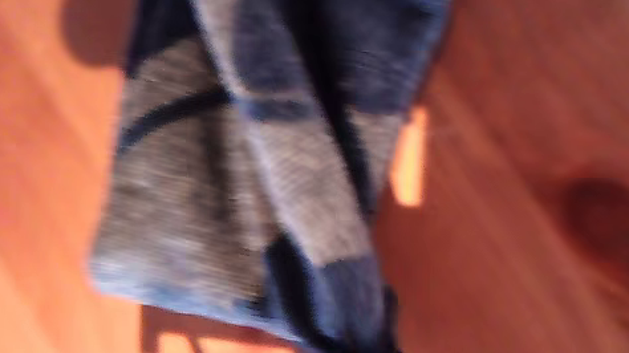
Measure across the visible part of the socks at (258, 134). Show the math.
True size ≈ 6.5 cm
Opposite edges: (121, 111), (392, 157)
Size in pixels = √((392 − 121)² + (157 − 111)²) = 275 px
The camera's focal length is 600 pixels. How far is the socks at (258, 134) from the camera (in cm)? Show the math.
Depth = focal length × true size / size in pixels = 600 × 6.5 / 275 = 14.2 cm
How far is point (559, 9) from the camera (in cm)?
13.6
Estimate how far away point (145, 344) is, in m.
0.176
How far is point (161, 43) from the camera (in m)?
0.143
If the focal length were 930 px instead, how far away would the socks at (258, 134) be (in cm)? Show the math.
Depth = focal length × true size / size in pixels = 930 × 6.5 / 275 = 22.0 cm
